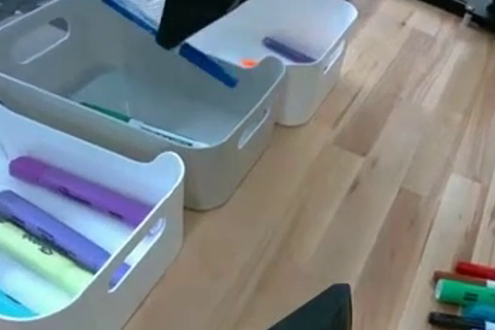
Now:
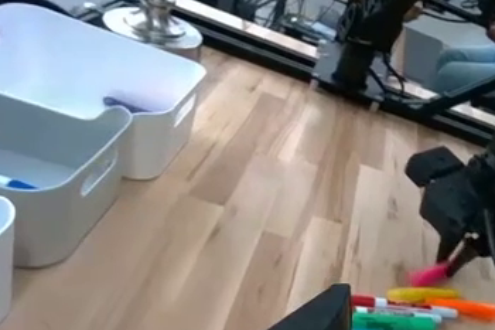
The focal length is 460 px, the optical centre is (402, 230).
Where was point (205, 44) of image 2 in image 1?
out of view
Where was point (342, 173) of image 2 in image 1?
[488, 125]
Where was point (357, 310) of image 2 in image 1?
[486, 286]
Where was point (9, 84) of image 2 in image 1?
hidden
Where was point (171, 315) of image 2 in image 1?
[310, 268]
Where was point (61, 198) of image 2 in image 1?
[222, 152]
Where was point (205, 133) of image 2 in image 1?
[353, 75]
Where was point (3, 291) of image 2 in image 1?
[175, 235]
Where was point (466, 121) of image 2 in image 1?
out of view
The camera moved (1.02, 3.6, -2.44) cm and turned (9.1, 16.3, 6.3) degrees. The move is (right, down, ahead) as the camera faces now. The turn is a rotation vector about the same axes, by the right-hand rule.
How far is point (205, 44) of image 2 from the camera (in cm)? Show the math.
Same point in image 1: out of view, so can't triangulate
Depth by eye ≈ 74.4 cm
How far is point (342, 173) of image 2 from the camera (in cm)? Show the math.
Same point in image 1: (488, 125)
Lens distortion: small
Corrected for the turn = (488, 125) rotated by (-9.1, -16.3, -6.3) degrees = (348, 199)
Disparity in y = 199 - 173 = 26 px
Pixels from centre = 199 - 230 = -31 px
Depth = (focal length × move down - pixels from centre × move ahead) / disparity = (460 × 3.6 - (-31) × (-2.44)) / 26 = (1656 - 75.64) / 26 = 1580.36 / 26 = 60.8 cm
